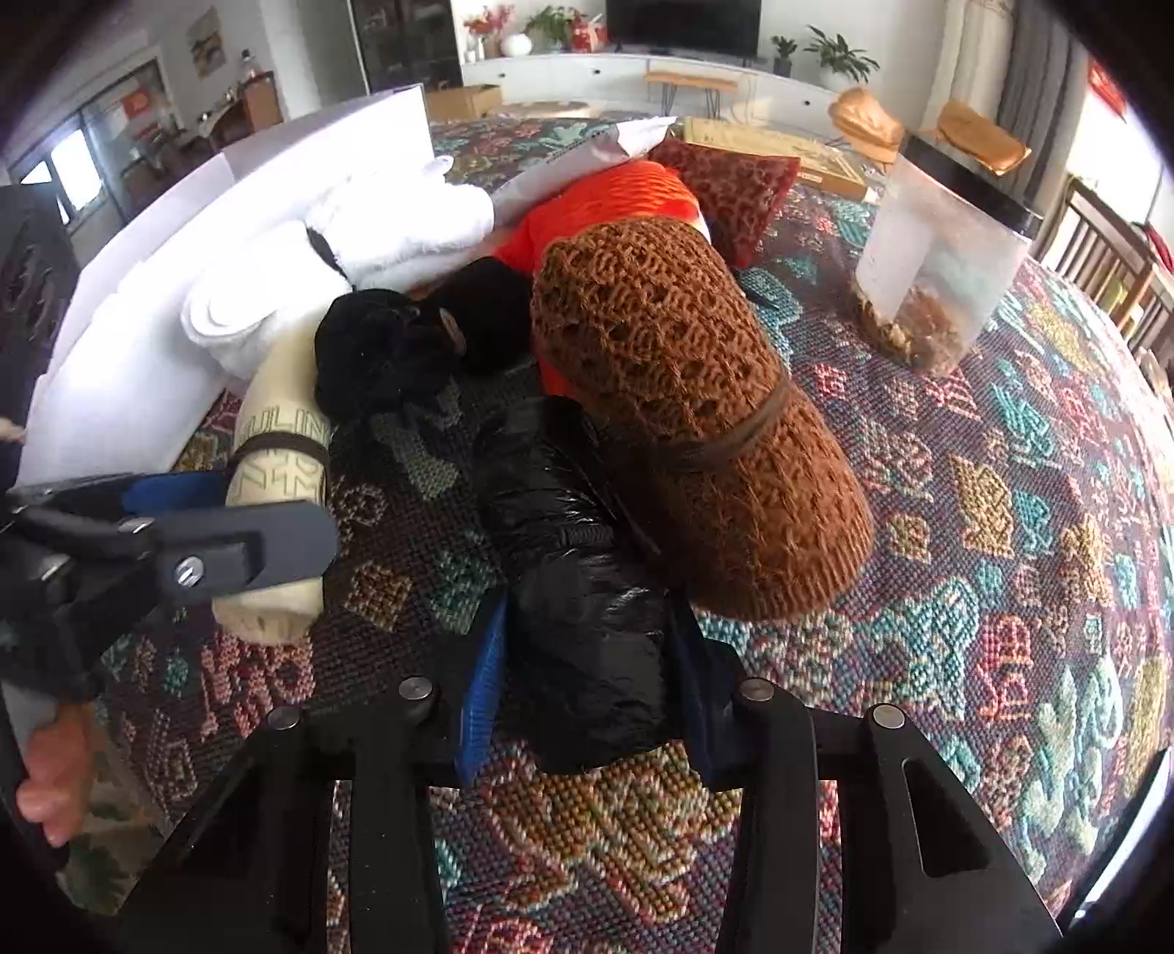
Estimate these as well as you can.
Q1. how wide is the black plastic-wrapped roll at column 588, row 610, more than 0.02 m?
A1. yes

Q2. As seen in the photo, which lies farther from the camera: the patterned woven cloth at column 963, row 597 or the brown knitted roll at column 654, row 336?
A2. patterned woven cloth

